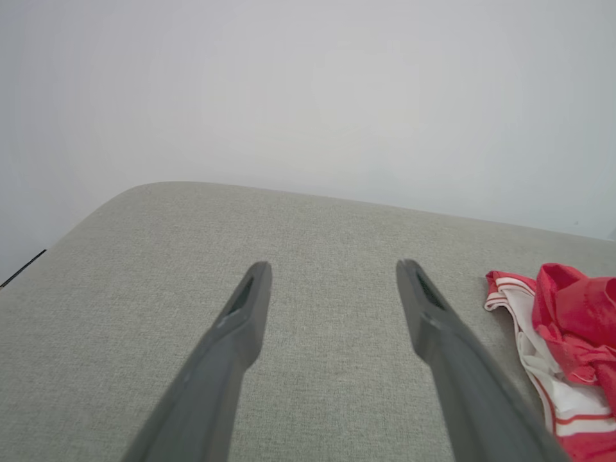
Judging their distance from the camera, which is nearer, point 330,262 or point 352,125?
point 330,262

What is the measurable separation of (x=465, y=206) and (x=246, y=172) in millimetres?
489

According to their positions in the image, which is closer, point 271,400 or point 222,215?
point 271,400

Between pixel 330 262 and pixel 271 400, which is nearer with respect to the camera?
pixel 271 400

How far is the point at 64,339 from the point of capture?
25.3 cm

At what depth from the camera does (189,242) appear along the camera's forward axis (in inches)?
14.31

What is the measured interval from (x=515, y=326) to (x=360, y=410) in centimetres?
16.0

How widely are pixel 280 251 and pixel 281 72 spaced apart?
1.224 ft

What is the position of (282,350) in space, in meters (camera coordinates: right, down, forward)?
(-0.020, 0.093, 0.250)

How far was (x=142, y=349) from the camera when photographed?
0.247m

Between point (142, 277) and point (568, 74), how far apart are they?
74.3 centimetres

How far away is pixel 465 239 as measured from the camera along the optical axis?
40.6 cm

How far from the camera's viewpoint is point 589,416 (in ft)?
0.665

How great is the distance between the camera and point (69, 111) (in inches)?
24.89

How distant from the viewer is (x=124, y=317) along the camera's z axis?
271 mm

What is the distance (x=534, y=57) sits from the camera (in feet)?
1.660

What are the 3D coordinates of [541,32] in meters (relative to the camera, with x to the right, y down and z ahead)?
(0.395, -0.339, 0.480)

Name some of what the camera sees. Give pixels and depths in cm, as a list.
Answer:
- garment (606, 359): 20.0 cm
